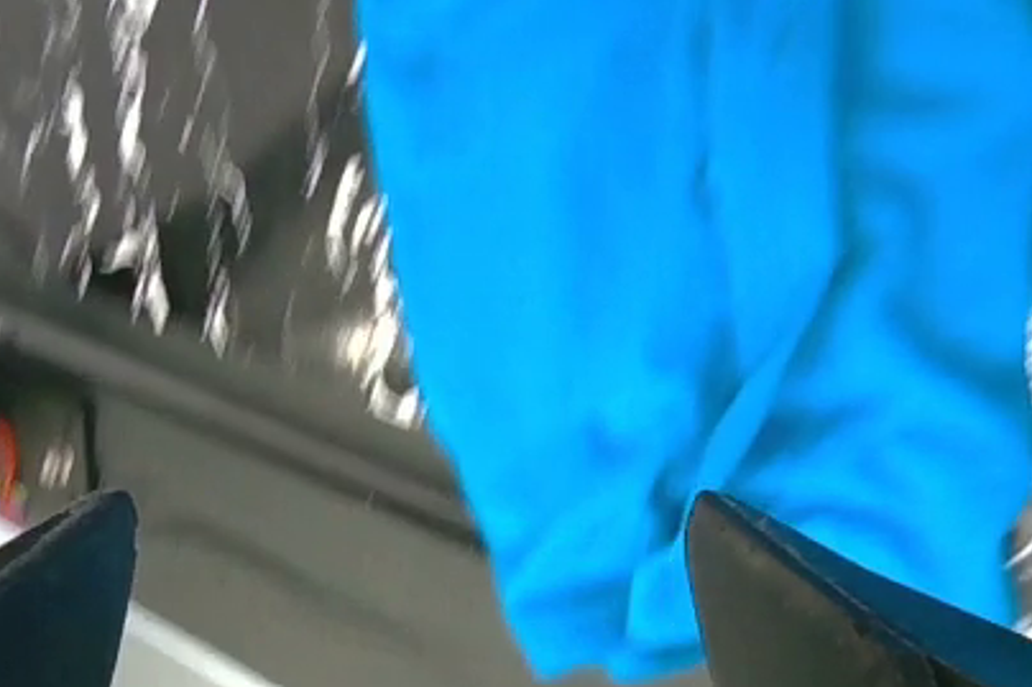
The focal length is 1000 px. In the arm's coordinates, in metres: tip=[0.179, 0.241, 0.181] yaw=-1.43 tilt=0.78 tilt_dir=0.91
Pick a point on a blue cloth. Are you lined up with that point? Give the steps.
Blue cloth: pixel (711, 26)
Going straight down, the gripper lands at: (748, 290)
Error right in the picture ≈ -0.016 m
Error up in the picture ≈ 0.069 m
Picture right, in the arm's axes = (cos(yaw), sin(yaw)) = (cos(-1.43), sin(-1.43)) = (0.140, -0.990)
Picture up, in the arm's axes = (-sin(yaw), cos(yaw)) = (0.990, 0.140)
Move = error right · picture right + error up · picture up = -0.016 · (0.140, -0.990) + 0.069 · (0.990, 0.140) = (0.066, 0.026) m
Goal = tip + move = (0.179, 0.241) + (0.066, 0.026) = (0.245, 0.267) m
Distance to move = √(0.066² + 0.026²) = 0.071 m
Lined up (within 0.02 m)? 0.071 ≥ 0.02, so no
